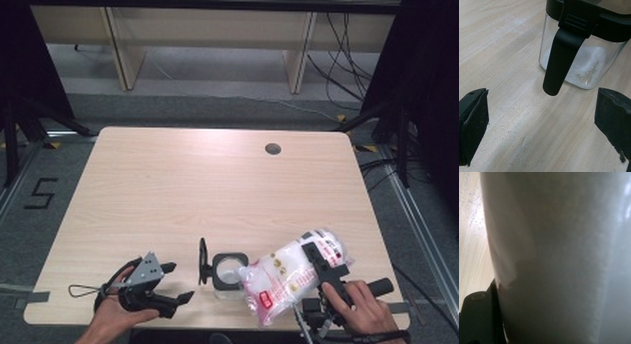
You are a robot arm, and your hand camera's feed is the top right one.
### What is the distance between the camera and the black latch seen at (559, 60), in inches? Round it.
Approximately 5 inches.

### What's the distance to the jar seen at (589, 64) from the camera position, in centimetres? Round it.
Roughly 14 centimetres.

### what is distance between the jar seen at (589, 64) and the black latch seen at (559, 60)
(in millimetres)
About 43 millimetres.

